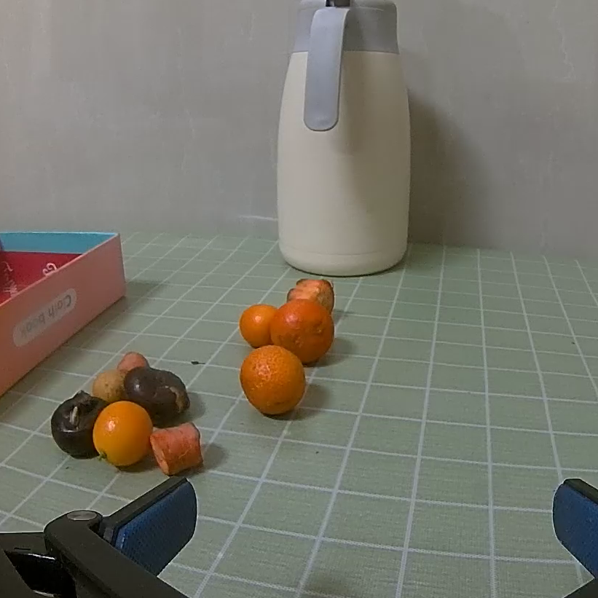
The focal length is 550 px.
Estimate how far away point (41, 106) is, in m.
0.637
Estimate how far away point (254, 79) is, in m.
0.582
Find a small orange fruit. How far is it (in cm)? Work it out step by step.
Location: (269, 372)
Edge pixels: (264, 346), (281, 413)
Size in pixels = √((281 - 264)² + (413 - 346)²) = 69 px
Actual size ≈ 3.8 cm
Distance = focal length · actual size / size in pixels = 550 · 3.8 / 69 = 30.3 cm
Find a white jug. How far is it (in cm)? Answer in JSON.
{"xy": [342, 146], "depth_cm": 44.5}
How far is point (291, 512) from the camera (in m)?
0.239
